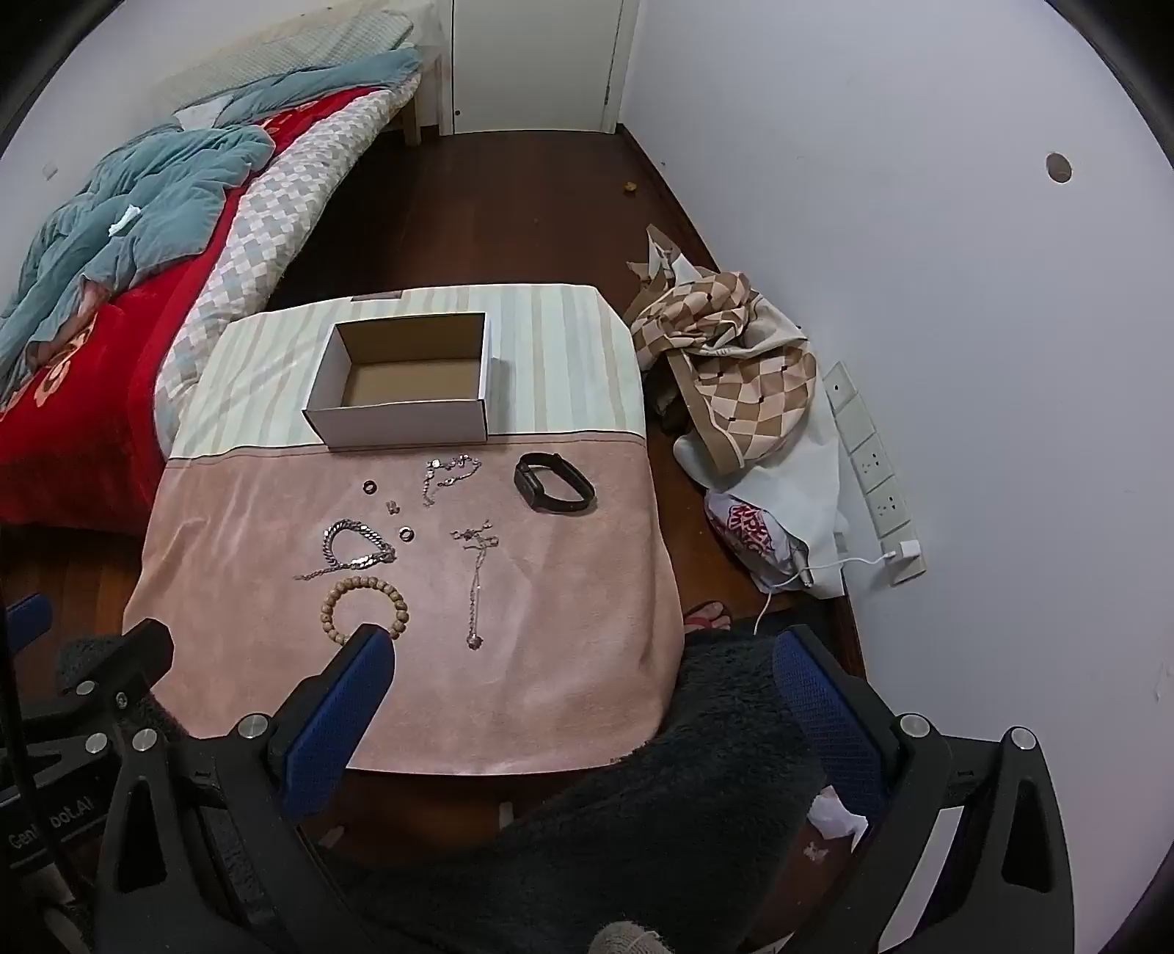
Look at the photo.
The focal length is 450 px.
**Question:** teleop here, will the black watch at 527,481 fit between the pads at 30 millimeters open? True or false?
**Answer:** false

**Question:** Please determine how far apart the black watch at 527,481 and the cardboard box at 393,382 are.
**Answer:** ~212 millimeters

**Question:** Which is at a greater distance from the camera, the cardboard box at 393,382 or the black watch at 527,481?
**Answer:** the cardboard box

